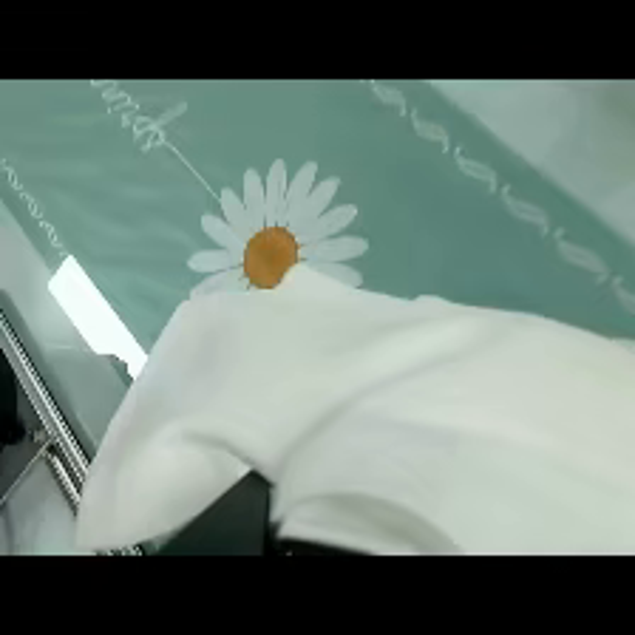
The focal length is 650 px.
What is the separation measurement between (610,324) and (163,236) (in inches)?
11.05

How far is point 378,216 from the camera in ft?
1.196

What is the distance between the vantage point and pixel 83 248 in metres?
0.485

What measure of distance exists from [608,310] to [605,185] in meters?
0.059

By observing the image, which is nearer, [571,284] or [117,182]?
[571,284]

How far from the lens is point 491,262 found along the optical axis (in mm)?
332

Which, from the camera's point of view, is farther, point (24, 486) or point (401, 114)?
point (24, 486)

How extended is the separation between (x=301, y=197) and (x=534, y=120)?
13.2cm

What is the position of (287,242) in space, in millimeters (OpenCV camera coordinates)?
(7, -67, 392)

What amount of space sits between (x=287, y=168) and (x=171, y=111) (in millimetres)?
109

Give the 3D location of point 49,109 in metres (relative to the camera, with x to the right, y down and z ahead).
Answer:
(-0.180, -0.194, 0.519)

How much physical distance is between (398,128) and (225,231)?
0.124m

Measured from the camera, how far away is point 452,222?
34.3 centimetres

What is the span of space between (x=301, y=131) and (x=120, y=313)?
179 millimetres

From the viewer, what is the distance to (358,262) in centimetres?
36.9

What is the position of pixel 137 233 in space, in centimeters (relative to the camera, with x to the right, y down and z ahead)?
(-9.7, -8.4, 45.7)

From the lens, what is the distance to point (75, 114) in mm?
502

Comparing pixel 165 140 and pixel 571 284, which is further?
pixel 165 140

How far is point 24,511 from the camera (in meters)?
0.514

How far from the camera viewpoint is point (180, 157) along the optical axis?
1.449 ft

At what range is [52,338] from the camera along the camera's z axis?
0.502 m
